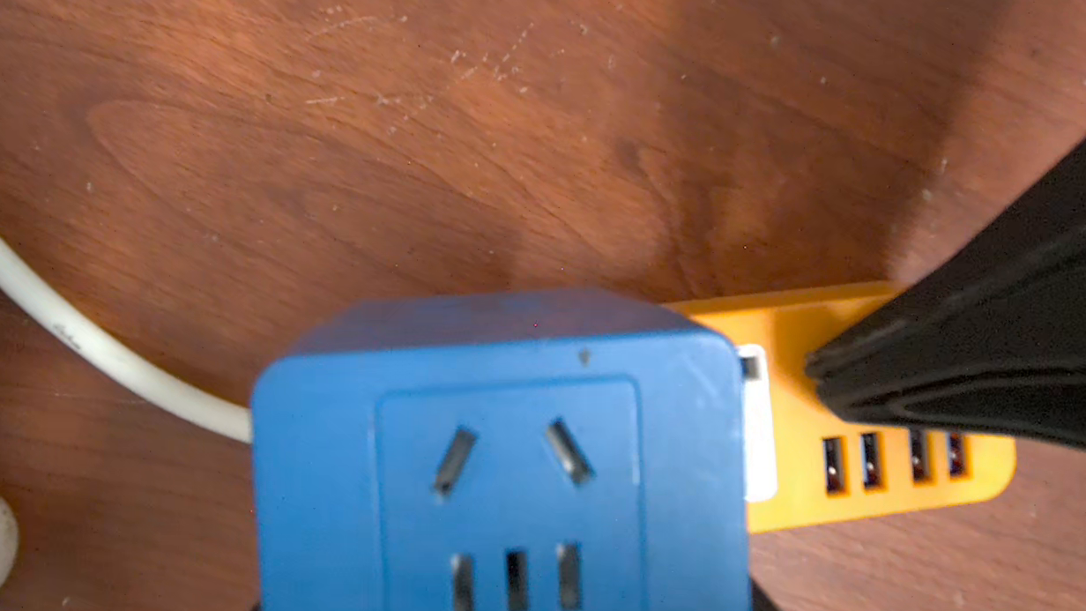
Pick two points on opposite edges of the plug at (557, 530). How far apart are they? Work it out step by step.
Actual size ~ 5.8 cm
Edges: (259, 543), (745, 523)
Size in the image = sqrt((745 - 259)**2 + (543 - 523)**2) = 486 px
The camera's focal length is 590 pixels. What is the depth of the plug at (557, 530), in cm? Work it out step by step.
Distance from the camera = focal length * actual size / size in the image = 590 * 5.8 / 486 = 7.0 cm
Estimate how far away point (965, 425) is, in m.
0.118
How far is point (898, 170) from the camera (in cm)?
17.4
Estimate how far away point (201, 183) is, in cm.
15.9
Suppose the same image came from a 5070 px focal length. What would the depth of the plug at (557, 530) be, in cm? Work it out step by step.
Distance from the camera = focal length * actual size / size in the image = 5070 * 5.8 / 486 = 60.5 cm
